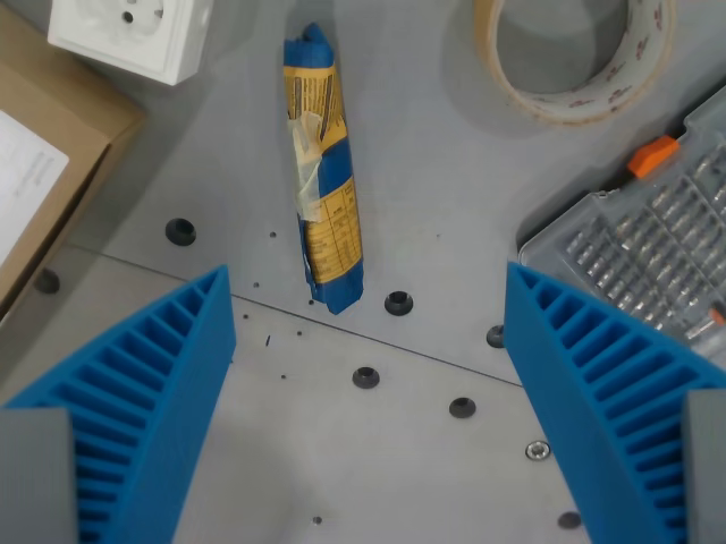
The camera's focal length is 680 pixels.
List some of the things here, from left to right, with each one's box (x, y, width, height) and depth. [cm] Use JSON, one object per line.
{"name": "cardboard box", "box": [0, 5, 144, 312], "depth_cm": 32.1}
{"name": "white power socket", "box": [48, 0, 166, 85], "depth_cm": 31.6}
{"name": "blue yellow wrapped package", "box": [284, 24, 79, 290], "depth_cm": 36.8}
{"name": "tape roll", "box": [474, 0, 202, 126], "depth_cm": 33.5}
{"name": "metal nut", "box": [525, 441, 26, 20], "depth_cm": 48.4}

